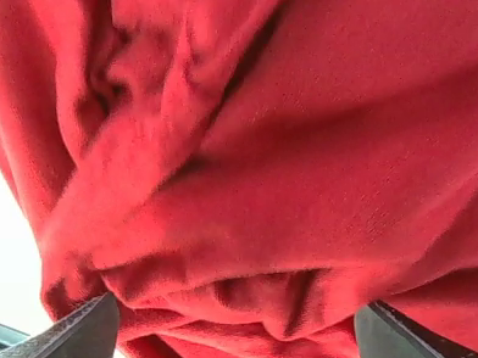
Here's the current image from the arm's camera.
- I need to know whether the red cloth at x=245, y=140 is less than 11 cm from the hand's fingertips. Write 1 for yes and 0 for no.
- 1
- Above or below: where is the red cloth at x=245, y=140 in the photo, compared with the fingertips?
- above
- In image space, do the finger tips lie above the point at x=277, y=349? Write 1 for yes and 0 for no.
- 1
